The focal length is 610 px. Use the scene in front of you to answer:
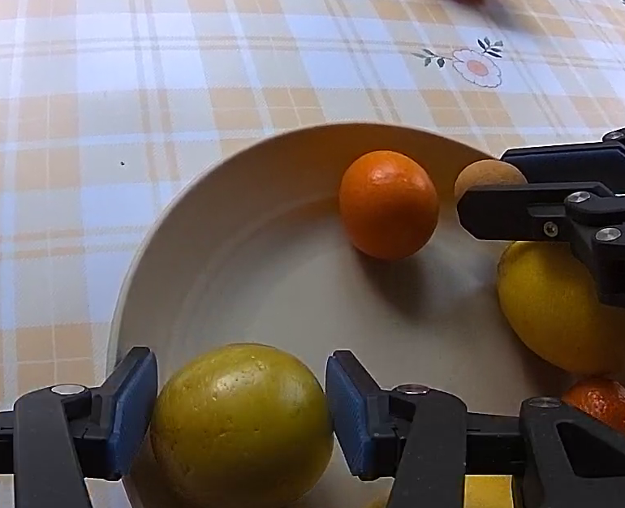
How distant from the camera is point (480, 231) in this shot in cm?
19.4

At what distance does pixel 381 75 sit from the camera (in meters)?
0.288

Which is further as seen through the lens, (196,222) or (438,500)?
(196,222)

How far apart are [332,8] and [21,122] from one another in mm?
176

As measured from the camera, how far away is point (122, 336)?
0.505 feet

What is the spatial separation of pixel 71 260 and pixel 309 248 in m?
0.083

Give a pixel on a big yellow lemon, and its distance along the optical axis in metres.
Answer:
(558, 312), 0.185 metres

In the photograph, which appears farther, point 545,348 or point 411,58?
point 411,58

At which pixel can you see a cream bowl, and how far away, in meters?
(167, 254), 0.179 meters

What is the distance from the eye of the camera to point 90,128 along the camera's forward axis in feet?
0.741

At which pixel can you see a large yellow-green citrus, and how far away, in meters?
(240, 429), 0.120 meters

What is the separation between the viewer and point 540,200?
176mm

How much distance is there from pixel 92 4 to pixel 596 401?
10.85 inches

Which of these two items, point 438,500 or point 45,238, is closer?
point 438,500

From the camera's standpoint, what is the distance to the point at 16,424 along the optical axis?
8.4 centimetres

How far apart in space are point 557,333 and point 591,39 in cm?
27.9

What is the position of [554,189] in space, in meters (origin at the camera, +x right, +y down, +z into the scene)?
(0.074, -0.018, 0.173)

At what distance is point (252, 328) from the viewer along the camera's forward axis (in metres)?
0.196

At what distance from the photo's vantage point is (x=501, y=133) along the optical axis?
0.949 ft

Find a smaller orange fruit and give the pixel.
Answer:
[605,404]

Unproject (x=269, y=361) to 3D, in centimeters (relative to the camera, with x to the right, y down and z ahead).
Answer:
(-0.9, 2.3, 13.0)
